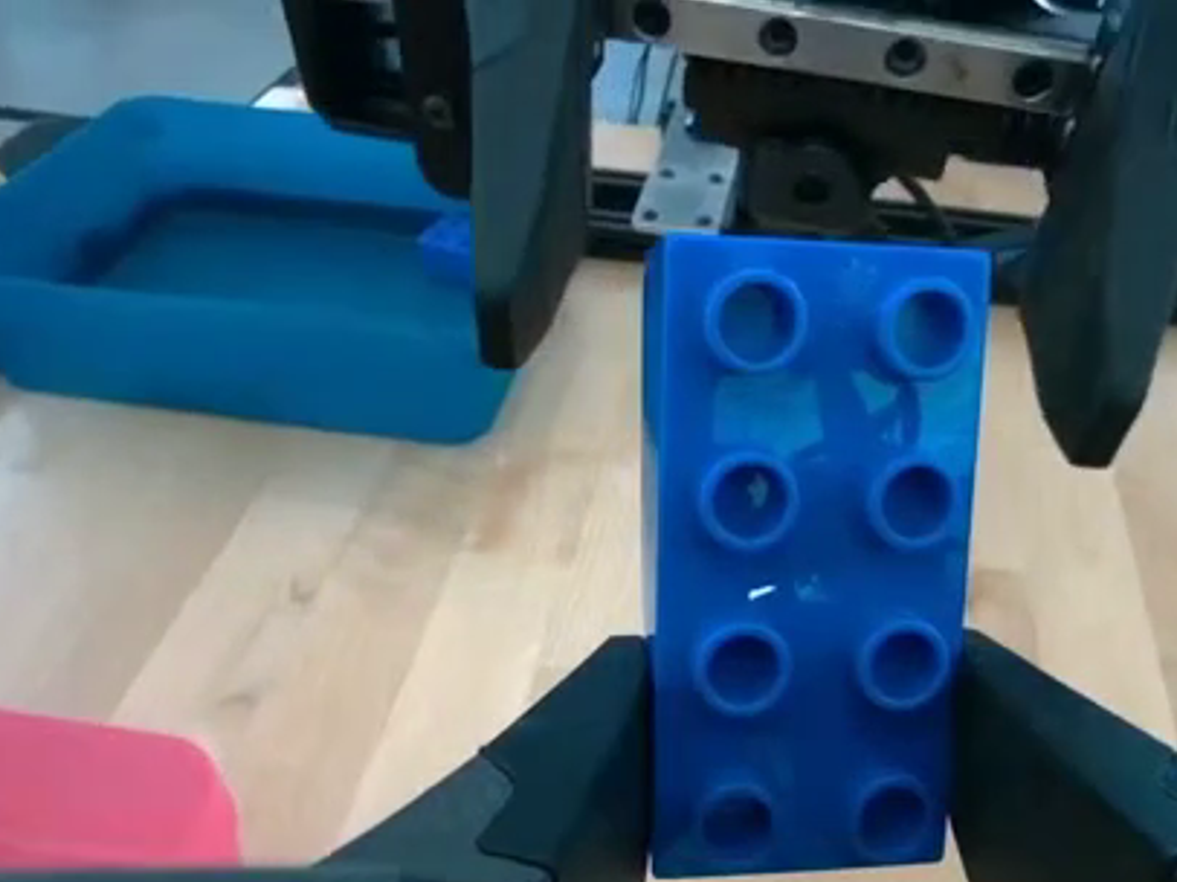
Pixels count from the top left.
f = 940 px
Quick check: width of the block at (813, 340)? Tell me briefly.
=> Measured across, the block at (813, 340) comes to 1.3 in.
Actual length of the block at (813, 340), please. Tell me briefly.
=> The longest visible dimension of the block at (813, 340) is 2.5 in.
